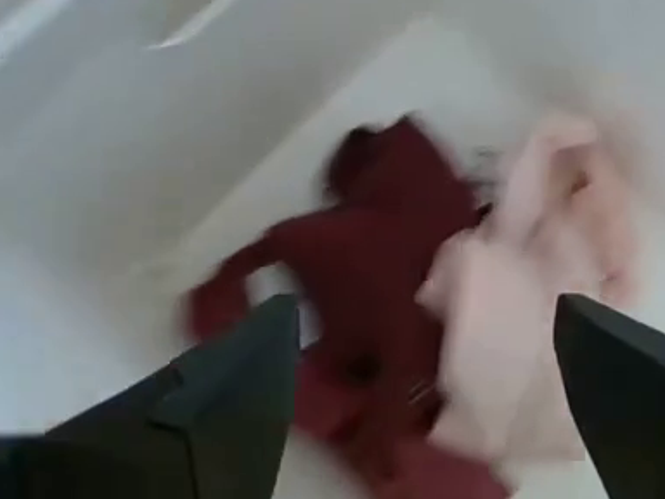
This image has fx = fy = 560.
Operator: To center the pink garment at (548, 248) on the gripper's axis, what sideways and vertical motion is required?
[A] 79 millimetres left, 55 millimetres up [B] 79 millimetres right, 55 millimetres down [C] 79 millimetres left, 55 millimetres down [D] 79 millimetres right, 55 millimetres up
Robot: [B]
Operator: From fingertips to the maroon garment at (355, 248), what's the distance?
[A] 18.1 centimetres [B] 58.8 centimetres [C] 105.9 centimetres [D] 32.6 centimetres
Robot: [A]
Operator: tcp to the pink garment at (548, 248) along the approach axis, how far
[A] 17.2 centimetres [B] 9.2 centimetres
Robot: [A]
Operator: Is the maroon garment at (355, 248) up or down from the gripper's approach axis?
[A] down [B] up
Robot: [A]
